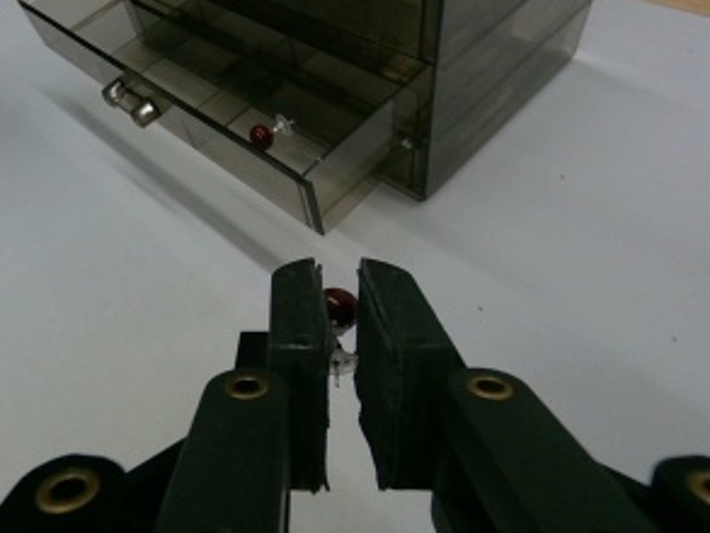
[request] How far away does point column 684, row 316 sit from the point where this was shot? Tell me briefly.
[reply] I'd estimate 8.4 inches.
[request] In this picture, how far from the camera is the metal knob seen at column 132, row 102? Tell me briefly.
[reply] 8.9 inches from the camera.
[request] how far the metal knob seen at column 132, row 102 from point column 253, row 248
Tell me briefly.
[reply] Looks like 3.4 inches.
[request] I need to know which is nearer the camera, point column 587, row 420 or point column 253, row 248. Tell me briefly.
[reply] Point column 587, row 420 is the nearer one.
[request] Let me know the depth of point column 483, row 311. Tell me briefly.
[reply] I'd estimate 8.5 inches.
